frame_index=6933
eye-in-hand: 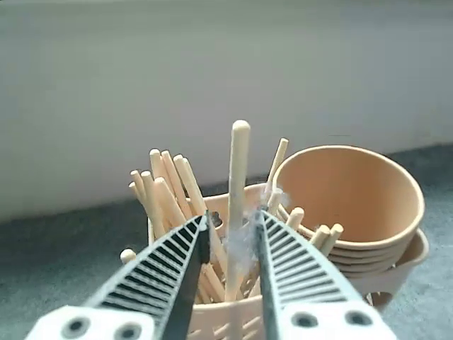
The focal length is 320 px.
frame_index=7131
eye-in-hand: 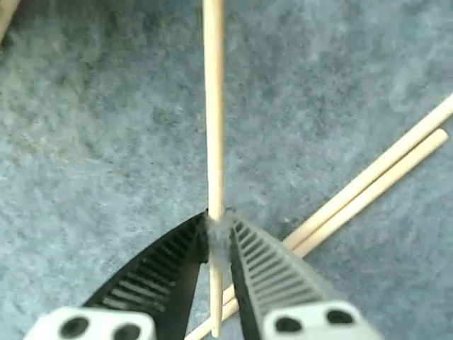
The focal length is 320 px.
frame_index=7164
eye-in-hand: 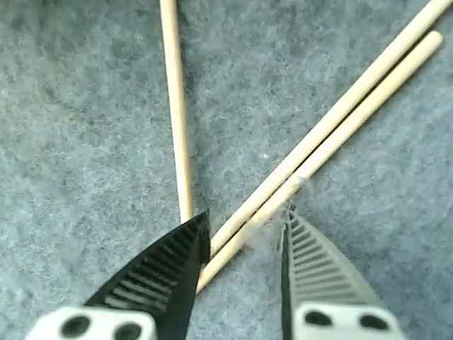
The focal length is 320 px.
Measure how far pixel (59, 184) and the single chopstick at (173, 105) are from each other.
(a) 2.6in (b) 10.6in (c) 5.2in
a
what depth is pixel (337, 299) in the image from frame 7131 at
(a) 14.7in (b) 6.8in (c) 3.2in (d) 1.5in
c
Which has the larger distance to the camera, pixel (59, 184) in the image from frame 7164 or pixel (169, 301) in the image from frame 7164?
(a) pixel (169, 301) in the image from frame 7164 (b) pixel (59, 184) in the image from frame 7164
b
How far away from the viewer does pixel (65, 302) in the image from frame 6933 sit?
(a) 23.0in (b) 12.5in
b
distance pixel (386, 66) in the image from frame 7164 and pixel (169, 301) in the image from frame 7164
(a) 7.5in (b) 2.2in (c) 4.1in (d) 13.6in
c
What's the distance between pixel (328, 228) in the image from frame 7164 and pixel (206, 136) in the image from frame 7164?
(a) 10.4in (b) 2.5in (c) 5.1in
b
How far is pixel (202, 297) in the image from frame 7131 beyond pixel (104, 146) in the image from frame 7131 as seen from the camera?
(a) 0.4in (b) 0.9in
b
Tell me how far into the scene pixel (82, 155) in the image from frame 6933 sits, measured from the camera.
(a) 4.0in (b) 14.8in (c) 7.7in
b
